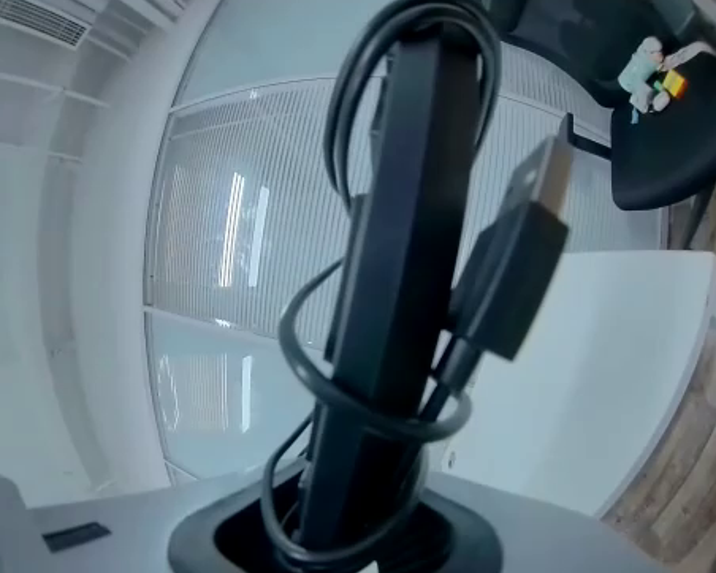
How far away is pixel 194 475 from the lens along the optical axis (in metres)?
0.973

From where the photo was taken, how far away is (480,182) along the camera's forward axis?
2.358 ft

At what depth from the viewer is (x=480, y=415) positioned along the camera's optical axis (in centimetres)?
59.5

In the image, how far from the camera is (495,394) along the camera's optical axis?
0.564 meters

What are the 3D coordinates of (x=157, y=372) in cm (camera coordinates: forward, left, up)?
(98.2, 107.7, -41.8)

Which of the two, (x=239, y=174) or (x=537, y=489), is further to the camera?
(x=239, y=174)

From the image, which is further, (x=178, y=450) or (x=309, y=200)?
(x=178, y=450)

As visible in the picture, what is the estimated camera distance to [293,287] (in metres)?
0.845

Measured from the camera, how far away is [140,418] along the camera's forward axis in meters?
1.007

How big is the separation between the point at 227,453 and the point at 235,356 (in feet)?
1.846

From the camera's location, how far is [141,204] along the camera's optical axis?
936 millimetres

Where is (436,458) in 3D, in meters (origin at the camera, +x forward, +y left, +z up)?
(0.755, -0.317, -0.649)

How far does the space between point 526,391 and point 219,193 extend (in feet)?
3.955

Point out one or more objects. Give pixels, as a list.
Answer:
- USB plug (515, 269)

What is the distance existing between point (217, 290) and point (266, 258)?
10.67 inches

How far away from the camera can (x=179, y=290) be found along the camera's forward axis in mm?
946

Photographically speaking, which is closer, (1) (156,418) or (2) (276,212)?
(2) (276,212)

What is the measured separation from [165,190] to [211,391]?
99.3 cm
